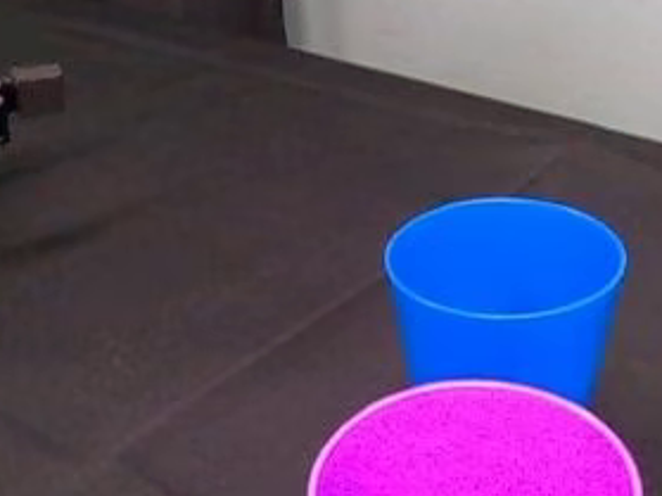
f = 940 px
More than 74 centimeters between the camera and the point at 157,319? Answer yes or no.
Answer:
no
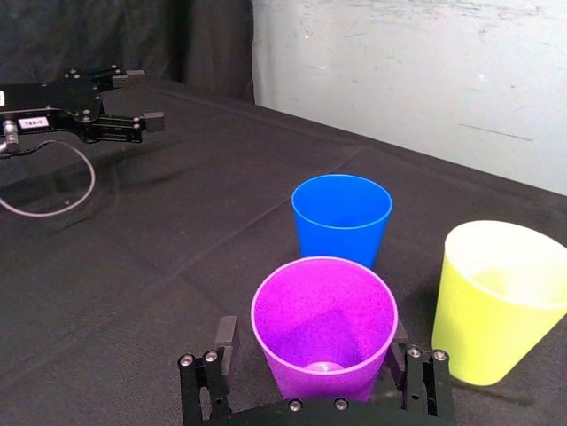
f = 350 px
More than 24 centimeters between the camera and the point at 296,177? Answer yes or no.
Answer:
yes
